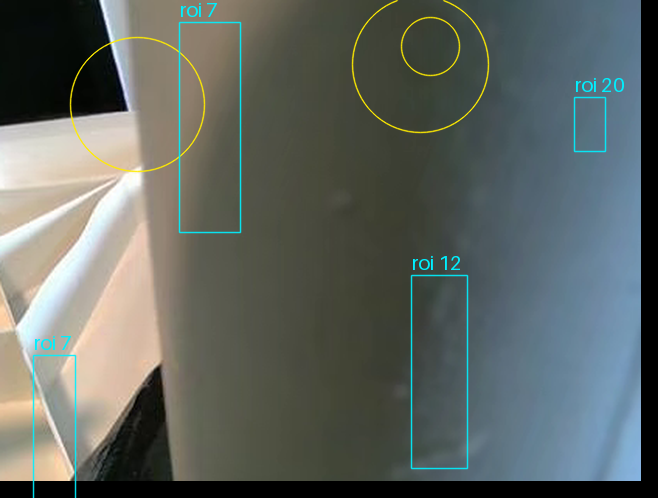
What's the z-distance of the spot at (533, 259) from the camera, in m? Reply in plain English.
In this image, the depth of the spot at (533, 259) is roughly 0.046 metres.
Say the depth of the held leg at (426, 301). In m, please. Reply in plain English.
The held leg at (426, 301) sits 0.047 metres from the camera.
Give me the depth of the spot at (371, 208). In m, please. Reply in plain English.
The range from the camera to the spot at (371, 208) is 0.045 metres.
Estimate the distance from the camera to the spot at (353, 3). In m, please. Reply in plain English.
The picture puts the spot at (353, 3) at a depth of 0.041 metres.
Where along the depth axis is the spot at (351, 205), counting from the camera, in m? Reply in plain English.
The spot at (351, 205) sits 0.045 metres from the camera.
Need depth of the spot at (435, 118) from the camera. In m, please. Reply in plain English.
Looking through the camera, the spot at (435, 118) is about 0.042 metres away.
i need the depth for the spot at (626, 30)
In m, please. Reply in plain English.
The spot at (626, 30) is at a depth of 0.040 metres.
